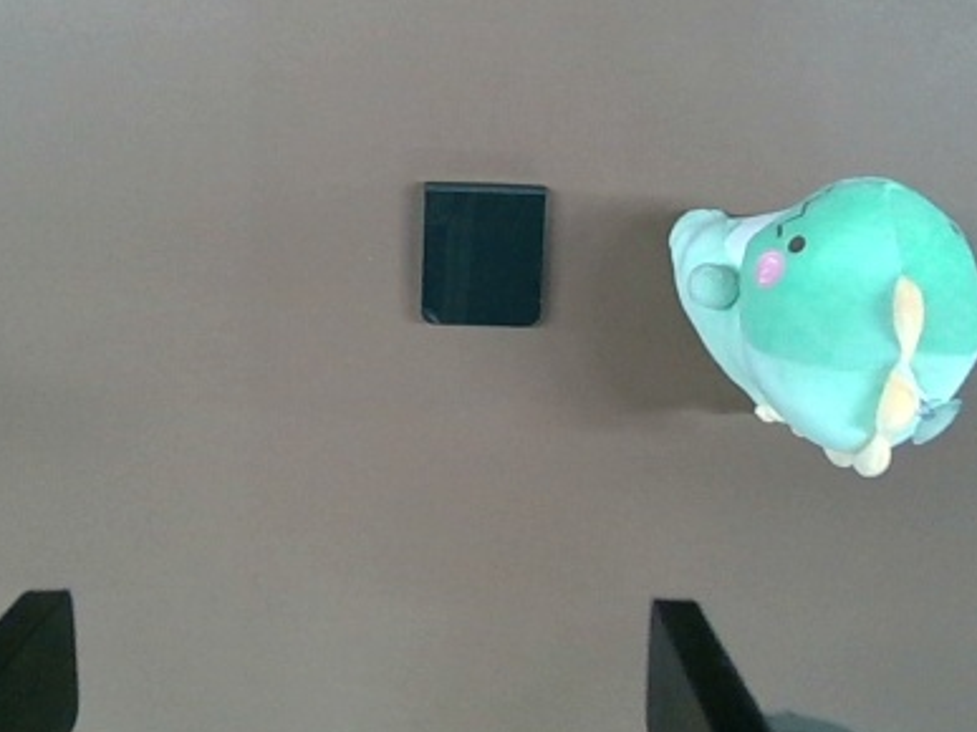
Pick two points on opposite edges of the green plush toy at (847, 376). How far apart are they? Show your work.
True span ~ 12.6 cm
Edges: (812, 197), (867, 474)
Span in the image = sqrt((867 - 812)**2 + (474 - 197)**2) = 282 px
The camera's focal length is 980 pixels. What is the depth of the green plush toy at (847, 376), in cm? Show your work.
Distance from the camera = focal length * true span / span in the image = 980 * 12.6 / 282 = 43.8 cm
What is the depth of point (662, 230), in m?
0.58
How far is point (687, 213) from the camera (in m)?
0.58
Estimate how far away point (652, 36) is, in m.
0.56
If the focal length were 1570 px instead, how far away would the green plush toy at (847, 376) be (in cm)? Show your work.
Distance from the camera = focal length * true span / span in the image = 1570 * 12.6 / 282 = 70.1 cm
